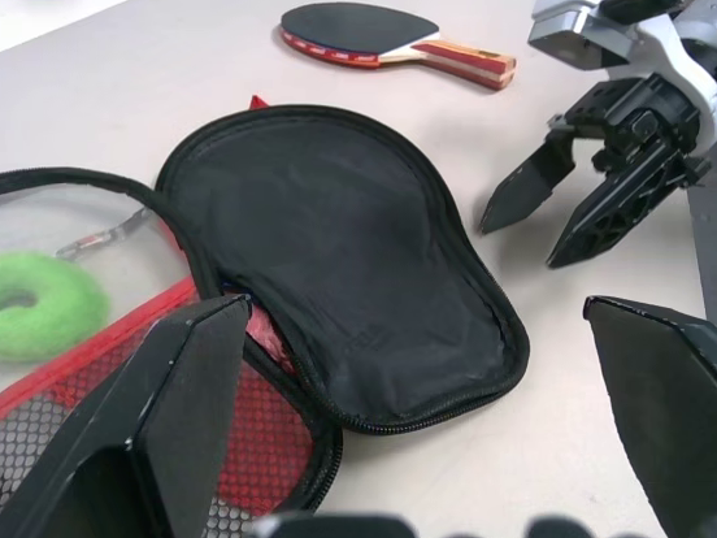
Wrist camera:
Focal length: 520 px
How far from the camera would you say the spot at <608, 229> is? Round it. Use a full sentence. -> The photo places the spot at <608, 229> at a depth of 10 inches.
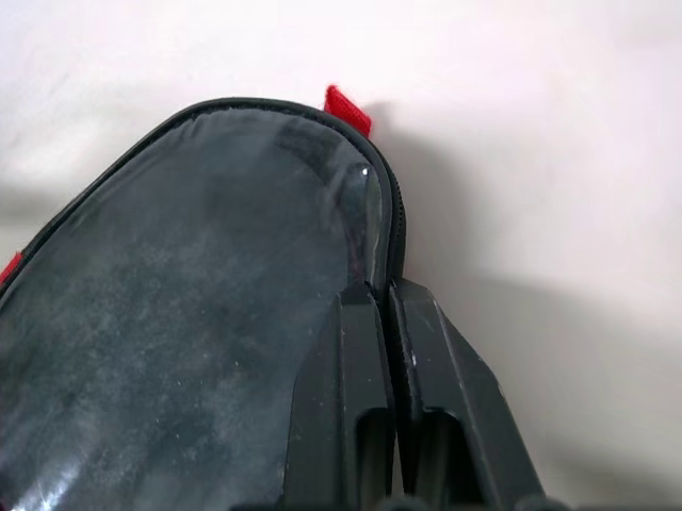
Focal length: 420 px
How far from the camera would you say the spot at <238, 406> is? Round it. Use a full sentence. -> The photo places the spot at <238, 406> at a depth of 4 inches.
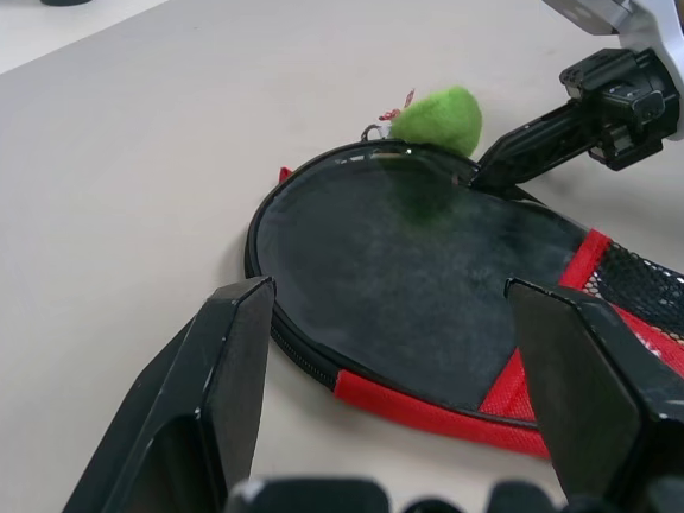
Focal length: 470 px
How far from the camera would you say the spot at <648, 246> is? Round it. Use a full sentence. -> The photo places the spot at <648, 246> at a depth of 11 inches.
